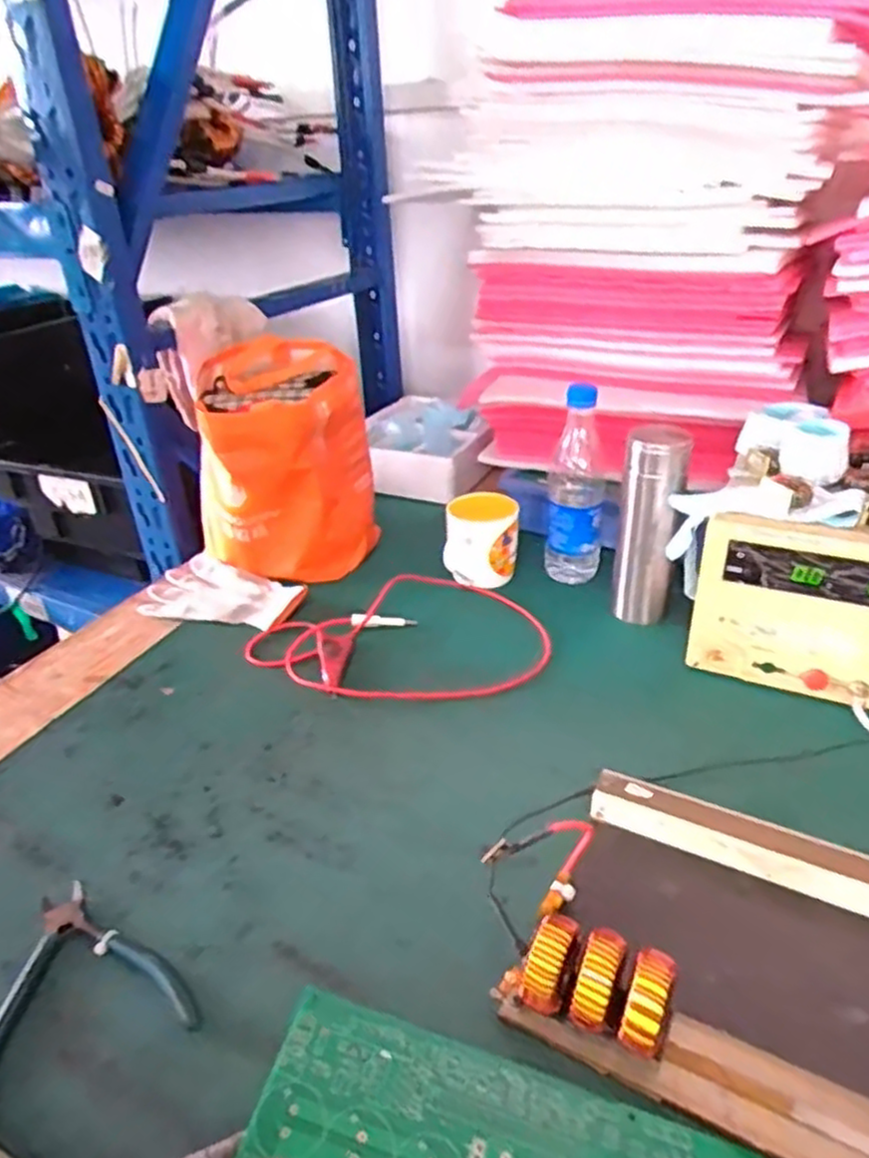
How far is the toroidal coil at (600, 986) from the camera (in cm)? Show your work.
Edge pixels: (609, 928), (584, 1029)
Real span ≈ 6.0 cm
Apparent span = √((609 - 584)² + (1029 - 928)²) = 104 px
Focal length ≈ 740 px
Depth = focal length × real span / apparent span = 740 × 6.0 / 104 = 42.7 cm
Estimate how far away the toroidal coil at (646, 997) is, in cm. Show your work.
Edge pixels: (662, 952), (637, 1053)
Real span ≈ 5.9 cm
Apparent span = √((662 - 637)² + (1053 - 952)²) = 104 px
Depth = focal length × real span / apparent span = 740 × 5.9 / 104 = 42.0 cm
